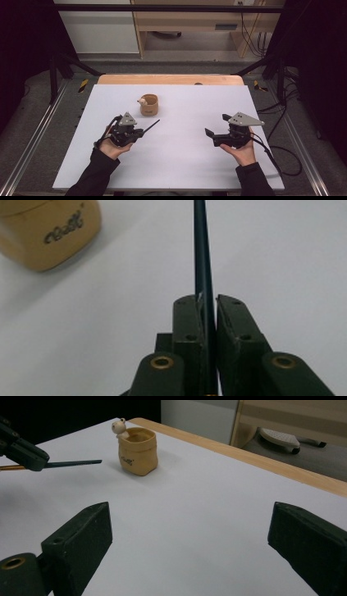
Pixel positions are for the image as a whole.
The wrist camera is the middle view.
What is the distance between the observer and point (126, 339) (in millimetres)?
196

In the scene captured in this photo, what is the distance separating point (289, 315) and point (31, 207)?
0.189 m

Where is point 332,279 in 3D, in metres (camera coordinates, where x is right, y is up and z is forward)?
(0.124, 0.014, 0.213)

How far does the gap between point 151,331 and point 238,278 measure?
0.080 m

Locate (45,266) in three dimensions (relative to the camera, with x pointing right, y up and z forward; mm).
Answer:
(-99, 24, 215)

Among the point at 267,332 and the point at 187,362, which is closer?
the point at 187,362

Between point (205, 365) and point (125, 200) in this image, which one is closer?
point (205, 365)

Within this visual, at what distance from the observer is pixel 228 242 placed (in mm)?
232

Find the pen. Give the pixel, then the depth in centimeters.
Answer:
(202, 246), 10.4 centimeters

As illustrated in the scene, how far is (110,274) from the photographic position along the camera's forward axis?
22.1 cm

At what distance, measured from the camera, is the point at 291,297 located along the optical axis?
0.207 m

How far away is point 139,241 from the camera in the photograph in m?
0.235

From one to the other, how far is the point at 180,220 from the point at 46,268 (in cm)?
11.7

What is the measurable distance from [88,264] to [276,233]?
0.521 feet

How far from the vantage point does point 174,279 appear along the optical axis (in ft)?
0.713

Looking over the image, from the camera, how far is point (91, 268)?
224mm

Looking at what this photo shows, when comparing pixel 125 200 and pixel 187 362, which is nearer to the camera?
pixel 187 362

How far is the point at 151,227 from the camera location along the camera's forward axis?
0.794ft
